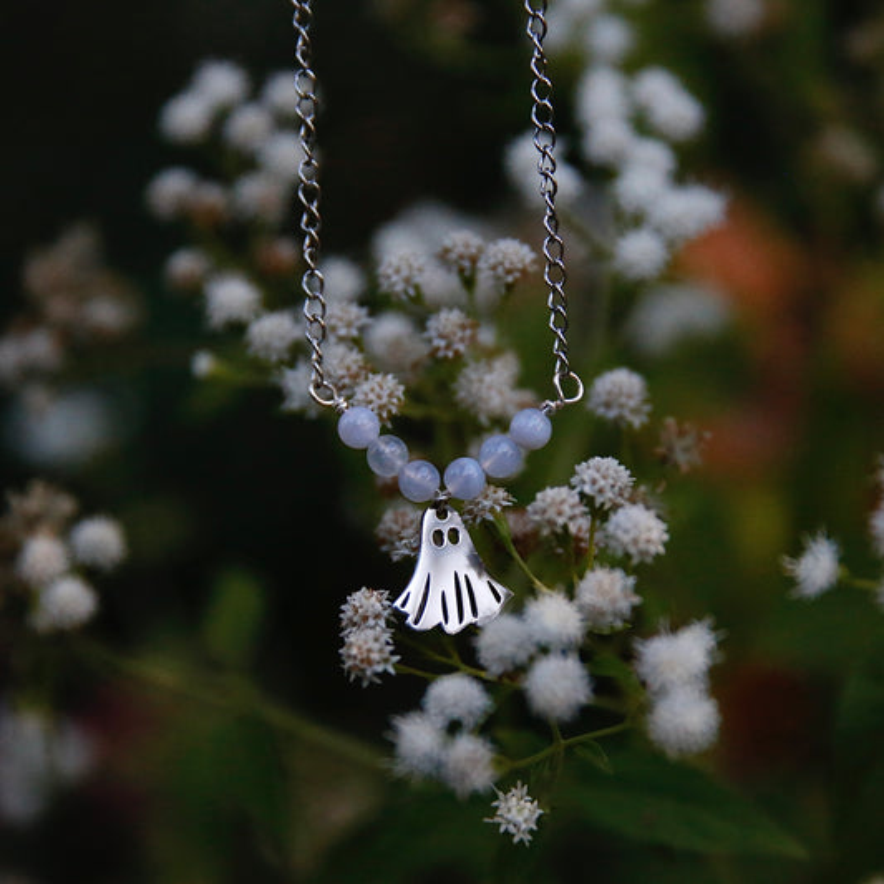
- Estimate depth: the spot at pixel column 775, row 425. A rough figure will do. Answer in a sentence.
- I'd estimate 27cm.
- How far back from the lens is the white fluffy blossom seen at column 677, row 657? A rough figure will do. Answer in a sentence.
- It's about 14cm away.
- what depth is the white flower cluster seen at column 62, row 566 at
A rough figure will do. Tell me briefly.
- 18cm or so.
